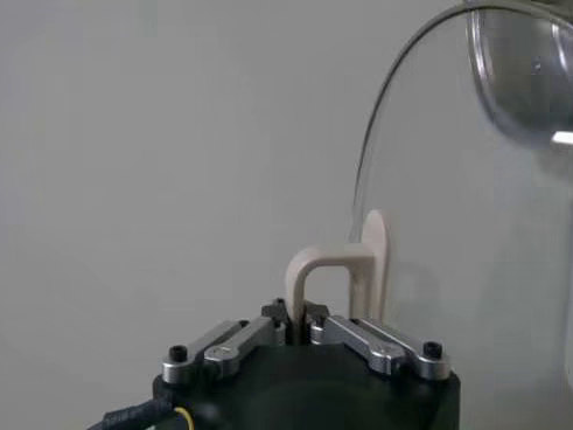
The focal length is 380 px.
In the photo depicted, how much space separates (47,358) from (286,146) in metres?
0.63

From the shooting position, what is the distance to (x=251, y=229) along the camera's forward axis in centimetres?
63.4

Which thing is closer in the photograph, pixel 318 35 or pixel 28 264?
pixel 318 35

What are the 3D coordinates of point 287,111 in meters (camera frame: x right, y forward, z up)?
(0.001, 0.584, 0.157)

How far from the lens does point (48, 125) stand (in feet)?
2.06

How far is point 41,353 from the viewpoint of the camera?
2.414 ft

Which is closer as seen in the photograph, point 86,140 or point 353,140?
point 353,140

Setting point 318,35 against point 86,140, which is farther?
point 86,140

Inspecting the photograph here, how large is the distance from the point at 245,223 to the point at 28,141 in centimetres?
40.0

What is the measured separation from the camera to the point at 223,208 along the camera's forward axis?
63.0 cm

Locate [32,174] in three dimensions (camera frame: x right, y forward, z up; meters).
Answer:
(-0.446, 0.651, 0.071)

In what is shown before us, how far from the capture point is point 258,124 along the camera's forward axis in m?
0.59

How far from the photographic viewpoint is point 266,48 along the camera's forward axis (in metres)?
0.57

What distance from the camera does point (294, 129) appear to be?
23.19 inches

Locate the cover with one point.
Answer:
[504, 199]

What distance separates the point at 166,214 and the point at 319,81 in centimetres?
32.7

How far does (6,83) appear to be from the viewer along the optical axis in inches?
24.36

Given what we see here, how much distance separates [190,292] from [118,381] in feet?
0.83
